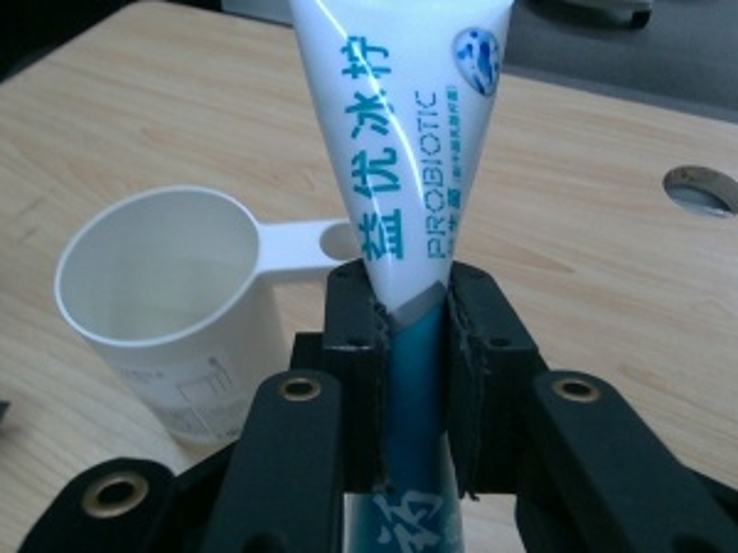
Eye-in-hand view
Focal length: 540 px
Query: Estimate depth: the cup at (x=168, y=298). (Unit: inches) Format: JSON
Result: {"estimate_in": 9.5}
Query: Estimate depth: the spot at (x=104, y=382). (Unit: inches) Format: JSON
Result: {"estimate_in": 10.9}
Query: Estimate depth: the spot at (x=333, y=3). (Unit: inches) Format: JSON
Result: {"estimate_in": 3.3}
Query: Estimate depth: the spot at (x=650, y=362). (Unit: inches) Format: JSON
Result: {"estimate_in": 10.7}
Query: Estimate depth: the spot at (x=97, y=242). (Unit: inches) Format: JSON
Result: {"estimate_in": 8.1}
